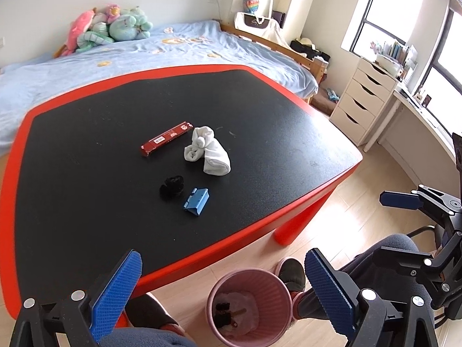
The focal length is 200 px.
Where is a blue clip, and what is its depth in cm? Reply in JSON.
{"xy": [197, 198], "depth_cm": 24.1}
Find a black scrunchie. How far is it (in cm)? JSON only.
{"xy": [171, 186], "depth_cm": 23.8}
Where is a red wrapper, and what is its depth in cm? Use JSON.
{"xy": [167, 138], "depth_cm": 29.1}
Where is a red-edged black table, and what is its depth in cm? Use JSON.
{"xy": [254, 78], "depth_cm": 53.4}
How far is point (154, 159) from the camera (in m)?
0.280
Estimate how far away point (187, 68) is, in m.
0.508
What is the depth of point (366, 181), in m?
1.133
